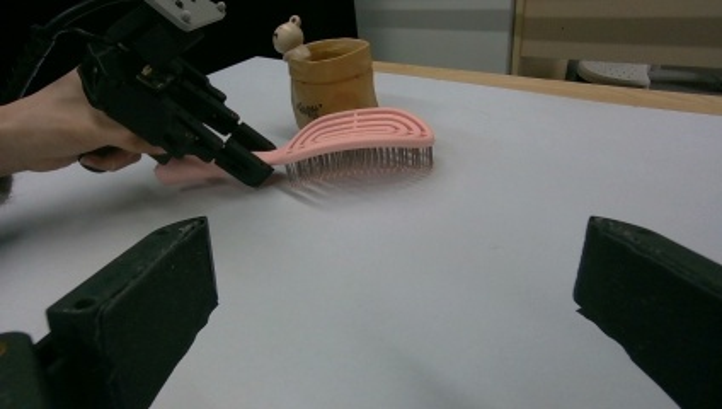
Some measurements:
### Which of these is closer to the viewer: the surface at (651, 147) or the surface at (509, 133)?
The surface at (651, 147).

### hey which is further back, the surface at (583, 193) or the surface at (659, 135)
The surface at (659, 135).

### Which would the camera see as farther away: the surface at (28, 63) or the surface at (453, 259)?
The surface at (28, 63).

